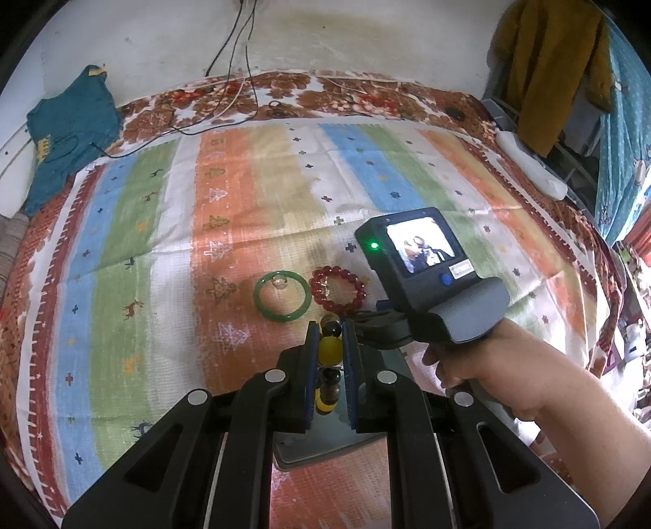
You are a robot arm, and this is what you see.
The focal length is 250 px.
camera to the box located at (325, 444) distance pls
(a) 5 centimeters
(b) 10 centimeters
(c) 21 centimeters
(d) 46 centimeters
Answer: c
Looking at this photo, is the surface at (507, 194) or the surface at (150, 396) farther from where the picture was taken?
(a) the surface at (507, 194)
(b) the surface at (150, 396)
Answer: a
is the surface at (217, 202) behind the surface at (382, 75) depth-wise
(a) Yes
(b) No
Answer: b
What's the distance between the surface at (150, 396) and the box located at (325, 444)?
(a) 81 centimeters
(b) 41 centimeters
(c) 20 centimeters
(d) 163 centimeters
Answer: c
